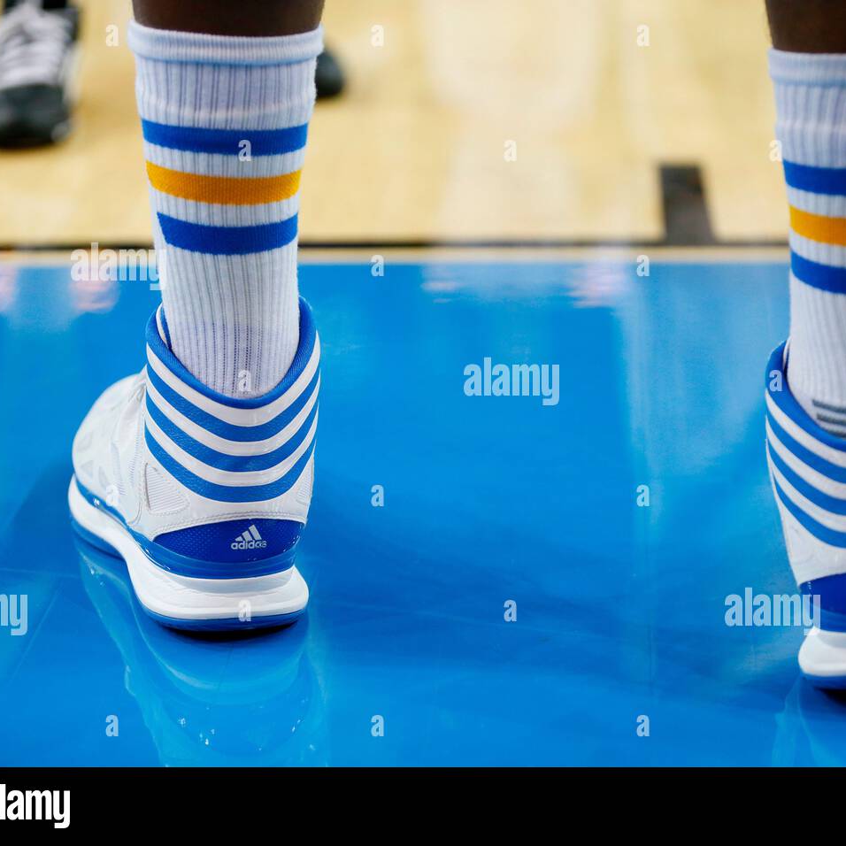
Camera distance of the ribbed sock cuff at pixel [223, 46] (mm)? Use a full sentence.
From the lens, the ribbed sock cuff at pixel [223, 46] is about 925 mm away.
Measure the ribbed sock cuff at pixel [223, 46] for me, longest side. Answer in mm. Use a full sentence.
Based on the photo, the length of the ribbed sock cuff at pixel [223, 46] is estimated at 89 mm.
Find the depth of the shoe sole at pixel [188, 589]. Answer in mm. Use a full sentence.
The shoe sole at pixel [188, 589] appears at a camera distance of 1016 mm.
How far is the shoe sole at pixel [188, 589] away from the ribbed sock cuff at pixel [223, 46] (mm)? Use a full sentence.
The real-world distance between the shoe sole at pixel [188, 589] and the ribbed sock cuff at pixel [223, 46] is approximately 274 mm.
